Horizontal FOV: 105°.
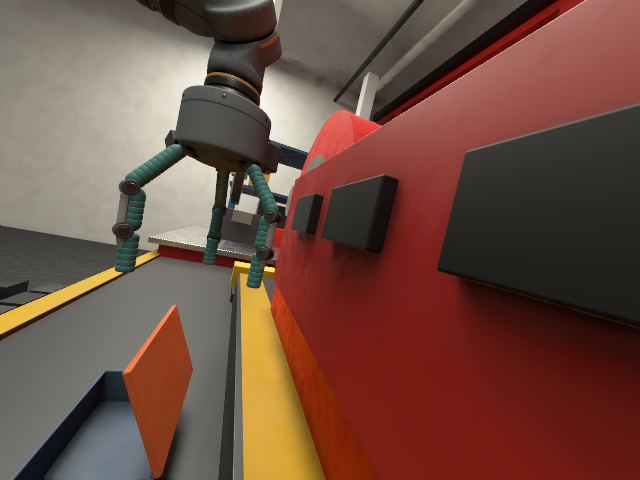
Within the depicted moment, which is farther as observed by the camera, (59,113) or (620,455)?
(59,113)

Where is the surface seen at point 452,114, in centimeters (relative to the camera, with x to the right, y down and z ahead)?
(8.2, -7.8, 15.3)

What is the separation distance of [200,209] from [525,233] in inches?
240.78

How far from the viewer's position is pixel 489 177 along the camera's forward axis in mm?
104

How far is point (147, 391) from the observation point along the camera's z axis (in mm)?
279

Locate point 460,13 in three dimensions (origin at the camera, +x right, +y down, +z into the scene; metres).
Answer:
(1.912, -3.082, 3.372)

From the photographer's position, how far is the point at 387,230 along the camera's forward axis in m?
0.193

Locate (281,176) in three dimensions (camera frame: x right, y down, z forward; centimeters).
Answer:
(-93.1, -153.5, 599.2)

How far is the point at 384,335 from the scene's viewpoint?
170 millimetres

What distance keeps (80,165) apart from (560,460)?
22.423ft

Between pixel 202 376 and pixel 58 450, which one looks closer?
pixel 58 450

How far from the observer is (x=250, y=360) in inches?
18.53

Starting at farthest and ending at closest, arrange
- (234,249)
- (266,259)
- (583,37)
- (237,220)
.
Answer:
(237,220) > (234,249) > (266,259) > (583,37)

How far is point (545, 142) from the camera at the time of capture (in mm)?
87

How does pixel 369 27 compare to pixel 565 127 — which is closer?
pixel 565 127

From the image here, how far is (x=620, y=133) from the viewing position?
0.069 metres

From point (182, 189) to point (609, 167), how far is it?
621.4 centimetres

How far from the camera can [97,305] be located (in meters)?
0.749

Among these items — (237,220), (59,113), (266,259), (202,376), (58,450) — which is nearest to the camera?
(266,259)

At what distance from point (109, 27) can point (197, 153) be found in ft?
23.347

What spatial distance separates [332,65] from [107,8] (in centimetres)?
441.1

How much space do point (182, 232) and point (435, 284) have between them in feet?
7.379

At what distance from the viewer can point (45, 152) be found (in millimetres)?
4618
